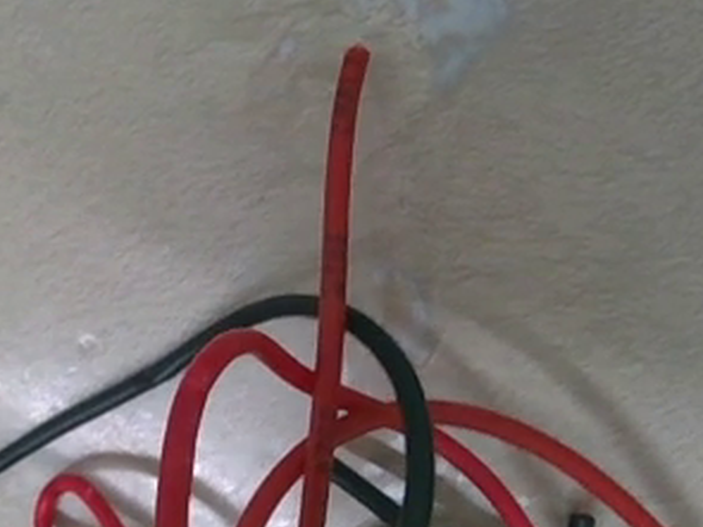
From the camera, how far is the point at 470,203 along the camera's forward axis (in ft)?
0.429

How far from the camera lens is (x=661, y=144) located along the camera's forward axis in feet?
0.415

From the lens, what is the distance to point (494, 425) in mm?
133

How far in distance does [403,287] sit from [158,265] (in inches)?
1.42

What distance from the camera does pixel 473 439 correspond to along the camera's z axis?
0.137 meters

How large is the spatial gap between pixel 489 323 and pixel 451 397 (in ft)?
0.039

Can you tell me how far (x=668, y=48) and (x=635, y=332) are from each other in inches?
1.43

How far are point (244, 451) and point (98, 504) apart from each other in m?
0.026

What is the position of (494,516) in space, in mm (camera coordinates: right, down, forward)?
(21, 37, 139)

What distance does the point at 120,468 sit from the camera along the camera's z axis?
14.5 cm

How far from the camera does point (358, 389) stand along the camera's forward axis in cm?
13.6

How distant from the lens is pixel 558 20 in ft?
0.411

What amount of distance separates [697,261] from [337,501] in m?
0.060

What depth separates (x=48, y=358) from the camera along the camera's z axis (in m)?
0.143

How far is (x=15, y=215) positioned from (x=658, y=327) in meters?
0.093

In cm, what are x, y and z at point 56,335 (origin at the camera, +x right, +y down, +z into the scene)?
(-4.6, 1.1, 14.2)

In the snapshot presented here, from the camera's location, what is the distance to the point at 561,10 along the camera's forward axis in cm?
12.5

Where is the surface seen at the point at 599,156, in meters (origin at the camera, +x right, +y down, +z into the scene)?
(0.031, -0.013, 0.128)
